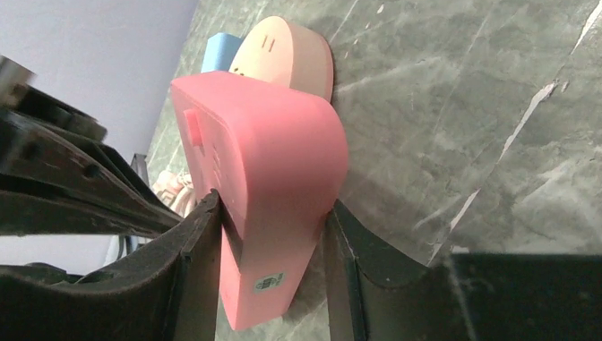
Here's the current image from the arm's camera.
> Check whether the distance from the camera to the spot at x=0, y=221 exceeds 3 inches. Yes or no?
yes
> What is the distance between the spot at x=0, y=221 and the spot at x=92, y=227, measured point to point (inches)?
approx. 1.8 inches
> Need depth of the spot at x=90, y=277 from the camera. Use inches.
approx. 3.0 inches
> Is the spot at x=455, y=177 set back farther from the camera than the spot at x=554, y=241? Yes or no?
yes
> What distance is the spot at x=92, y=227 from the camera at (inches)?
approx. 7.7 inches
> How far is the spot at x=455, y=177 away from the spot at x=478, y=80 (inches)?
approx. 1.5 inches
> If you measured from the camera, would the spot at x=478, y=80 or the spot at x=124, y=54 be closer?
the spot at x=478, y=80
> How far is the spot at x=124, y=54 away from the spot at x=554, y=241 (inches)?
approx. 22.9 inches
